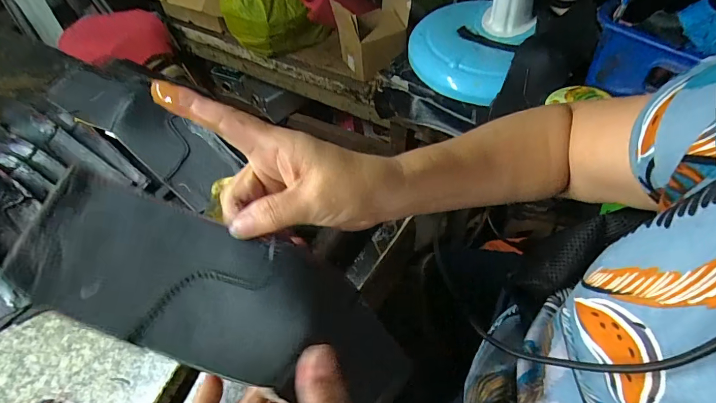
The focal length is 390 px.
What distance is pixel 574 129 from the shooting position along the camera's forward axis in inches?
12.72

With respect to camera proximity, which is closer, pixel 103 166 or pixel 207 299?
pixel 207 299

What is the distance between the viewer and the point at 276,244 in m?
0.242

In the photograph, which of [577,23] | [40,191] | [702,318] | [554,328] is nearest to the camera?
[702,318]

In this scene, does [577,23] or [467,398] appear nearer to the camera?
[467,398]

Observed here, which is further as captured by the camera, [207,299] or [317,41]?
[317,41]

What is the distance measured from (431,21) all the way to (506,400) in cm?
65.6

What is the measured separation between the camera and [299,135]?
0.247m

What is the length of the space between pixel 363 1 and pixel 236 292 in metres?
1.100

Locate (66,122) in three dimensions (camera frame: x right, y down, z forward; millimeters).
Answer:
(-354, -95, 502)

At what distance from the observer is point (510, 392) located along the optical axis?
0.337m

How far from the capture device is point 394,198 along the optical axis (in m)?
0.257

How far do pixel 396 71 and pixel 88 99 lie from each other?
0.473 metres

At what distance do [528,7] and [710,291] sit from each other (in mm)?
648

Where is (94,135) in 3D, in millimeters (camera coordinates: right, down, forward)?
(-316, -78, 493)

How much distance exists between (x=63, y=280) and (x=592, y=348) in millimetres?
313

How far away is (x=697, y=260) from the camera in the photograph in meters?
0.195

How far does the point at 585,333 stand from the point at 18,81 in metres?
0.880

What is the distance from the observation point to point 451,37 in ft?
2.236

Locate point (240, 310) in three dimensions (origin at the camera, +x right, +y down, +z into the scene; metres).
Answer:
(-0.068, 0.064, 0.226)

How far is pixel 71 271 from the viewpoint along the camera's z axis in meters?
0.216

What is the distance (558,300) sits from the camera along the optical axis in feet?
1.120

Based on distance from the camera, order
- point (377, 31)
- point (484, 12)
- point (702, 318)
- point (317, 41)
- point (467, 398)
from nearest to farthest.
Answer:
point (702, 318)
point (467, 398)
point (484, 12)
point (377, 31)
point (317, 41)
